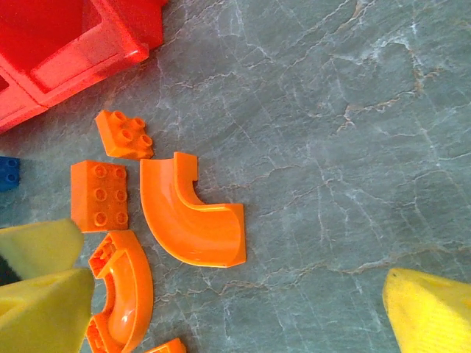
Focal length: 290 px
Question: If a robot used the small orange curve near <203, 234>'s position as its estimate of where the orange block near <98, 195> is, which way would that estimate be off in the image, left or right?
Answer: right

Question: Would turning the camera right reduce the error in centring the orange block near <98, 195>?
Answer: no

